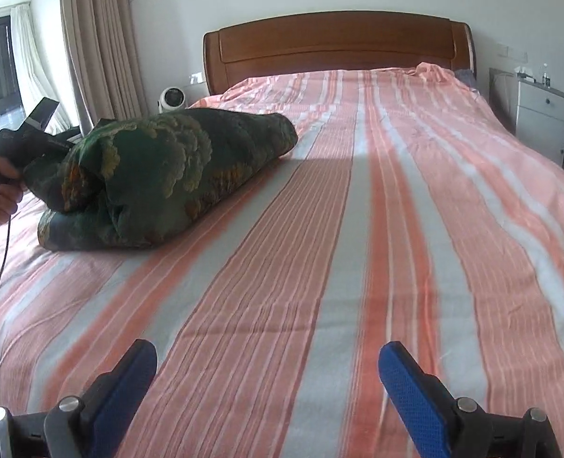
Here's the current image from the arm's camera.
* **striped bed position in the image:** (309, 268)
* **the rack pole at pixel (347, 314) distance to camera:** can't see any rack pole
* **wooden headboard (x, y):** (337, 47)
